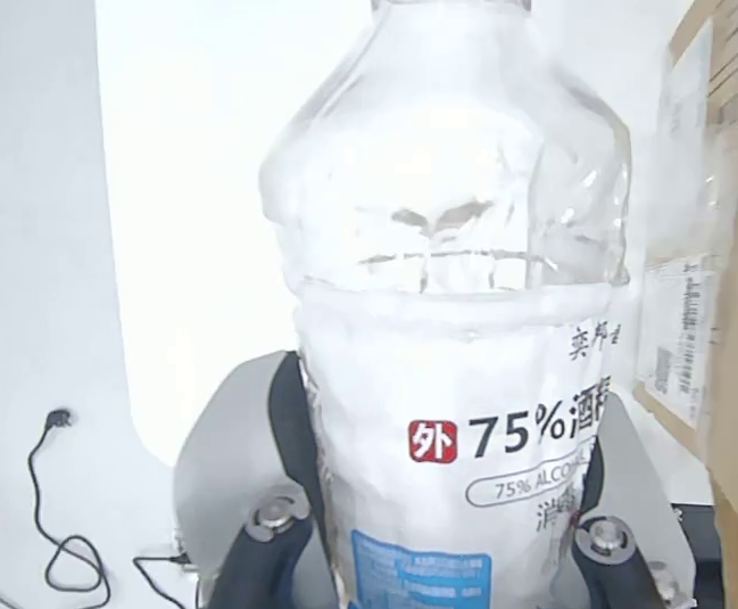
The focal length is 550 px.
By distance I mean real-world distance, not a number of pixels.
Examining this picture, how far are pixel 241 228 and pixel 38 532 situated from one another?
3.832ft

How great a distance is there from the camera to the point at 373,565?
10.2cm

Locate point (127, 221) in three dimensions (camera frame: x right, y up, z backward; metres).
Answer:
(-0.181, 0.061, -0.452)

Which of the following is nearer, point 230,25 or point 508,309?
point 508,309

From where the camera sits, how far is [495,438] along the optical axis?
8.6 centimetres

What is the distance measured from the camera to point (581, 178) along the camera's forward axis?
8.2 cm

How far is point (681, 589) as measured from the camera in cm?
7.8

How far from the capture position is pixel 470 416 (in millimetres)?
85

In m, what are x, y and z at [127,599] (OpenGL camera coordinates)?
(-0.548, -0.653, -1.180)

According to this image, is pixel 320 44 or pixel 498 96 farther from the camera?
pixel 320 44

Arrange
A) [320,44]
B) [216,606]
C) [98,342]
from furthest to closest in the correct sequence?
[98,342] → [320,44] → [216,606]

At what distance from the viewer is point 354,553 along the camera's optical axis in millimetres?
104

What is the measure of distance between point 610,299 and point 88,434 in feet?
4.242

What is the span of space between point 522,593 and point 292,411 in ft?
0.199

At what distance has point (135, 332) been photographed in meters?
0.457

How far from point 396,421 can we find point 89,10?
1283 millimetres

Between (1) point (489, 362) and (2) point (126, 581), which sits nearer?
(1) point (489, 362)

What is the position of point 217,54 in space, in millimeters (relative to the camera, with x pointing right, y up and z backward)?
(-104, 173, -428)

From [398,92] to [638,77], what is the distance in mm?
349

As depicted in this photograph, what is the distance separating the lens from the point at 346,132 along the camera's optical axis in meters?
0.083

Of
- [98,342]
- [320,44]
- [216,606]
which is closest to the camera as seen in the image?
[216,606]

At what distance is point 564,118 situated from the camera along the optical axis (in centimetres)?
8.3

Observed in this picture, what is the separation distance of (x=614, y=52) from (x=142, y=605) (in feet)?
4.391
